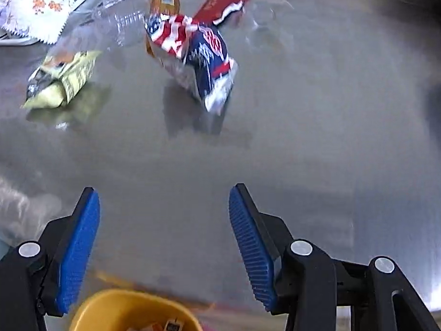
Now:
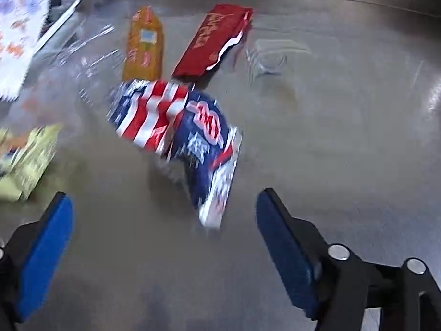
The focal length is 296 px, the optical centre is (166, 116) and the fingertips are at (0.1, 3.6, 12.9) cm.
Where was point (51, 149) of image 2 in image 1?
[89, 69]
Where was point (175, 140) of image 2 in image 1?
[189, 48]
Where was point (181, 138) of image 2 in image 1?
[194, 46]
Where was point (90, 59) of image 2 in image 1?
[119, 16]
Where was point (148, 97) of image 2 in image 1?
[172, 22]
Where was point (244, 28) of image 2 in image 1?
out of view
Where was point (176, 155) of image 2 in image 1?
[189, 59]
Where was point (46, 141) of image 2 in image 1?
[87, 61]
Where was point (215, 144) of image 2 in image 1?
[218, 55]
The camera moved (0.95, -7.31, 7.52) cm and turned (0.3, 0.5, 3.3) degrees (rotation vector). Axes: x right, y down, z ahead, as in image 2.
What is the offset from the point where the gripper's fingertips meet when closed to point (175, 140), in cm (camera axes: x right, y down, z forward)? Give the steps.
In image 1: (189, 48)
Lens distortion: small
Without the rotation = (189, 48) rotated by (-0.3, -0.5, -3.3) degrees = (182, 49)
Shift in y = 49 - 140 = -91 px
Pixels from centre = 49 - 116 = -67 px
Depth = (focal length * move down - pixels from centre * move ahead) / shift = (296 * (-7.31) - (-67) * 7.52) / (-91) = (-2163.76 - (-503.84)) / (-91) = -1659.92 / (-91) = 18.2 cm
Right of the camera = (x - centre x) * depth / focal length = (175 - 166) * 18.2 / 296 = 0.6 cm
Down from the camera = (y - centre y) * depth / focal length = (140 - 116) * 18.2 / 296 = 1.5 cm
From the fingertips = (right, down, depth) - fingertips = (0.6, 1.5, 18.2) - (0.1, 3.6, 12.9) = (0.5, -2.1, 5.3) cm
Between the fingers? no
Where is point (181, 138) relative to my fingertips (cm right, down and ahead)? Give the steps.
In image 1: (194, 46)
Lens distortion: small
Without the rotation = (194, 46) rotated by (-0.3, -0.5, -3.3) degrees = (187, 46)
Shift in y = 46 - 138 = -92 px
Pixels from centre = 46 - 116 = -70 px
Depth = (focal length * move down - pixels from centre * move ahead) / shift = (296 * (-7.31) - (-70) * 7.52) / (-92) = (-2163.76 - (-526.4)) / (-92) = -1637.36 / (-92) = 17.8 cm
Right of the camera = (x - centre x) * depth / focal length = (181 - 166) * 17.8 / 296 = 0.9 cm
Down from the camera = (y - centre y) * depth / focal length = (138 - 116) * 17.8 / 296 = 1.3 cm
From the fingertips = (right, down, depth) - fingertips = (0.9, 1.3, 17.8) - (0.1, 3.6, 12.9) = (0.8, -2.3, 4.9) cm
Between the fingers? no
